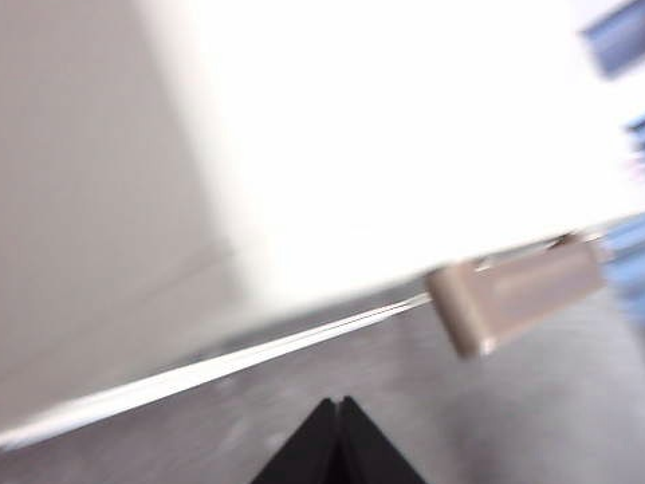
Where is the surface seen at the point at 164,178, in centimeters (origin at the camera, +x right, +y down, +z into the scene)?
(-2.8, -1.1, 11.1)

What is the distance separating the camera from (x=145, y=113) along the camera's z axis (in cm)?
11.2

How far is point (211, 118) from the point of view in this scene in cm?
10.4

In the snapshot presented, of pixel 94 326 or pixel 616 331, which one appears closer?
pixel 94 326

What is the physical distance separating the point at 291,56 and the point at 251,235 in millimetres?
38

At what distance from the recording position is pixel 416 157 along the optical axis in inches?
5.51

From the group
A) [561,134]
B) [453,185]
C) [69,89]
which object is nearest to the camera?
[69,89]

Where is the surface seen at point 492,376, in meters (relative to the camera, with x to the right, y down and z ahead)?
(0.154, 0.121, 0.543)

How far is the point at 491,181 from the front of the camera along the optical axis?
6.54 inches

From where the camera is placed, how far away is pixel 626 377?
767 millimetres

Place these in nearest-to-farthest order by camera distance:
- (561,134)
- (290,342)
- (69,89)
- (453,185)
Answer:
1. (69,89)
2. (453,185)
3. (561,134)
4. (290,342)

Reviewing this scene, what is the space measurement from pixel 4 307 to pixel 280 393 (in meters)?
0.225

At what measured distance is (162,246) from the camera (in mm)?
114

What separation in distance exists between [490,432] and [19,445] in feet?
1.214

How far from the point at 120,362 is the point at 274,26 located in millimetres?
76

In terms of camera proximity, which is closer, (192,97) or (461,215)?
(192,97)

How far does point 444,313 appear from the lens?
172mm

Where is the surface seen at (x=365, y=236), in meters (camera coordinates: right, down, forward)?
(0.008, -0.001, 0.120)

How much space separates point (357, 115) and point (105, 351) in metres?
0.074

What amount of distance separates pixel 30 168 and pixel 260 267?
6.9cm

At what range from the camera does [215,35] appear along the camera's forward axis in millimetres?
107

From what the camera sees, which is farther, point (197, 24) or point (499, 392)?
point (499, 392)

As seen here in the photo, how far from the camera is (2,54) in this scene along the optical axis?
13.9cm
